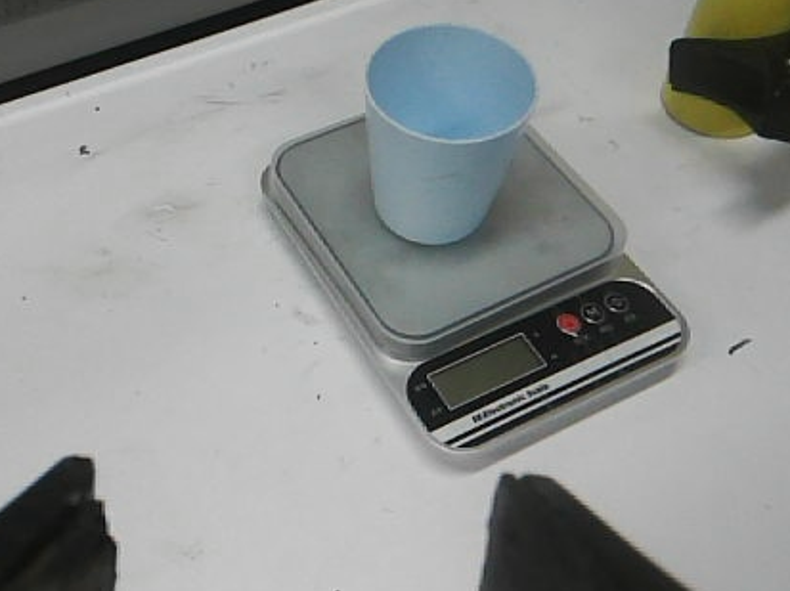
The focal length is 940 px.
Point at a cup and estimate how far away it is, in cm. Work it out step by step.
Pixel: (448, 88)
Opposite edges: (450, 25), (450, 241)
Size in the image = 241 − 25 = 216 px
Actual size ≈ 9.9 cm
Distance from the camera = focal length × actual size / size in the image = 940 × 9.9 / 216 = 43.1 cm
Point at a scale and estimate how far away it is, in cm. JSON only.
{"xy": [519, 328], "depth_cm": 45.2}
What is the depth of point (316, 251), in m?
0.469
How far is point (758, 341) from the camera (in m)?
0.476
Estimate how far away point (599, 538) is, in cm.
9.5
